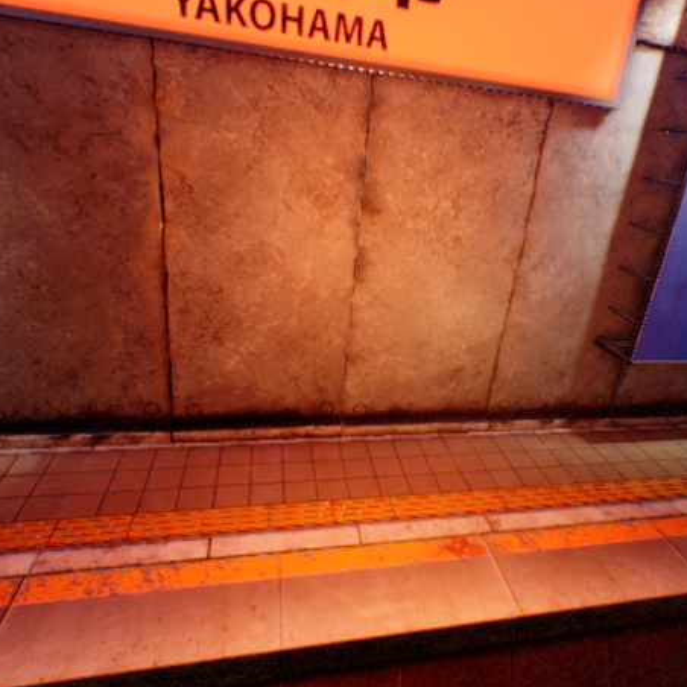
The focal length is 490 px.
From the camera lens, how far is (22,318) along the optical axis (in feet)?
17.3

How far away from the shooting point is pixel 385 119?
4.90m

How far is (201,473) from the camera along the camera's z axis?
5.51 m

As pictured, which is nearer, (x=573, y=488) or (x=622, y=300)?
(x=573, y=488)

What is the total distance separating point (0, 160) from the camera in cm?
467

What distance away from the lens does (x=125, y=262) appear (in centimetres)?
518

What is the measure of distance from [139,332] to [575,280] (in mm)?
5234

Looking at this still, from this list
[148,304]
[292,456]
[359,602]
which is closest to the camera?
[359,602]

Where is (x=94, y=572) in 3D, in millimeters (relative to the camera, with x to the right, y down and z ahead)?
(-2034, 1887, 4340)

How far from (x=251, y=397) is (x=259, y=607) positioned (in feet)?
8.11

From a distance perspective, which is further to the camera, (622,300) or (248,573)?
(622,300)

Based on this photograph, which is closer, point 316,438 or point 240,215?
point 240,215

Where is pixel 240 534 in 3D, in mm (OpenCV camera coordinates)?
(-935, 1778, 4754)

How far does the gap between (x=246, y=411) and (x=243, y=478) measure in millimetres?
895

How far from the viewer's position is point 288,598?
164 inches

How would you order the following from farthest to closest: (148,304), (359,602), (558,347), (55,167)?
1. (558,347)
2. (148,304)
3. (55,167)
4. (359,602)

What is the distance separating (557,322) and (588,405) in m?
1.55

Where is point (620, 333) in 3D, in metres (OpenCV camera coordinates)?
(3.86, -0.14, 6.41)

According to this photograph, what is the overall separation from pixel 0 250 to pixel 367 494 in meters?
4.37

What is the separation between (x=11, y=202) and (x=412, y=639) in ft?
17.3

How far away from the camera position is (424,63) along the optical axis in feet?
15.1

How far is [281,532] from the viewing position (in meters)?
4.79

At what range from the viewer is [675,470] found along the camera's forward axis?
6.01 metres
